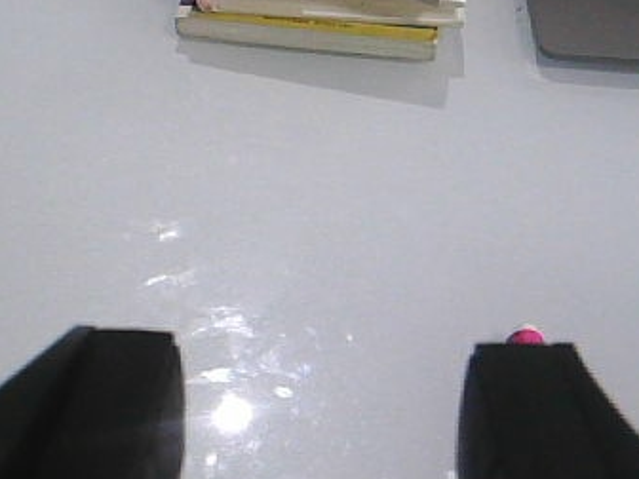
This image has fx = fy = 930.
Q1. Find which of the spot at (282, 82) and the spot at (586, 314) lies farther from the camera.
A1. spot at (282, 82)

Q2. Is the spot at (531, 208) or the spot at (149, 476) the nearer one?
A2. spot at (149, 476)

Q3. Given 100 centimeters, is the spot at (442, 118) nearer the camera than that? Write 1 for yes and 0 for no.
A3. 1

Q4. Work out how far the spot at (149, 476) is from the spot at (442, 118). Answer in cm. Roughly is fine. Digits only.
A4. 44

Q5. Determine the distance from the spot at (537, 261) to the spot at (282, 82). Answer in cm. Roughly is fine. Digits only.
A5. 18

